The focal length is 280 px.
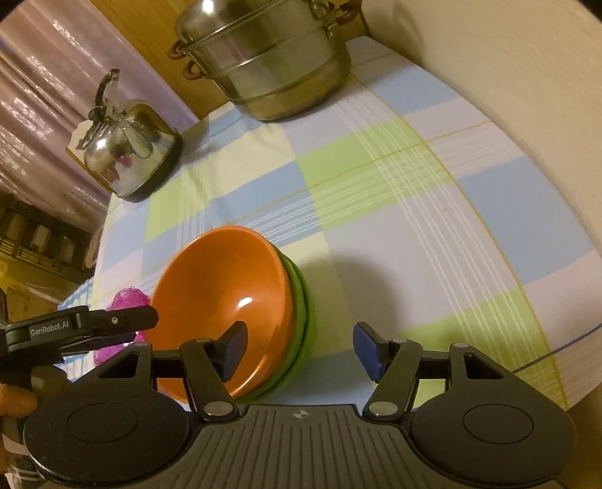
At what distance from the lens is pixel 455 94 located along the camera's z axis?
1.136ft

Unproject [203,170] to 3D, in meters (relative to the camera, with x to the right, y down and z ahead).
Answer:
(-0.197, -0.186, 0.536)

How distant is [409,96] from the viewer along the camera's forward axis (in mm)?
385

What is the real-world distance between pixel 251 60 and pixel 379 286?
0.381 metres

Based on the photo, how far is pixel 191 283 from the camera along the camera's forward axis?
0.730 ft

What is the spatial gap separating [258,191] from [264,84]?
0.608 feet

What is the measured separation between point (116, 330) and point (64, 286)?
222.8cm

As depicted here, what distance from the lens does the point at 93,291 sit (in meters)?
0.553

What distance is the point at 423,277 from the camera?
0.269 meters

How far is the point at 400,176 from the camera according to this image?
1.086ft

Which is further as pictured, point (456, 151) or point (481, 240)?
point (456, 151)

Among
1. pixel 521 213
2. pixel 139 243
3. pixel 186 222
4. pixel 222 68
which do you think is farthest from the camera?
pixel 139 243

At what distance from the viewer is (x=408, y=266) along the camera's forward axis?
11.06 inches

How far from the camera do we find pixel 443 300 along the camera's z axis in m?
0.250

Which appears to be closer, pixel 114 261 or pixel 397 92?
pixel 397 92

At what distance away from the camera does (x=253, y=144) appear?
49.7 centimetres

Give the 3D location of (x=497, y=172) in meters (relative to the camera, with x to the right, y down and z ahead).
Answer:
(0.246, -0.109, 0.272)

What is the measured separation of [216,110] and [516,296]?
0.754 metres

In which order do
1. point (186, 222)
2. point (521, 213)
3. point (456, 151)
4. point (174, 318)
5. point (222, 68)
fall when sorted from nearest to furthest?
point (174, 318) → point (521, 213) → point (456, 151) → point (222, 68) → point (186, 222)

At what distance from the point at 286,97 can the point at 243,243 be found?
344 millimetres

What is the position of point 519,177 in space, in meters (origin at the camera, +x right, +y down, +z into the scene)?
(0.271, -0.102, 0.255)

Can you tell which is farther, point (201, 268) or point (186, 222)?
point (186, 222)

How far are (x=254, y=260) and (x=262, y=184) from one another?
0.254 m
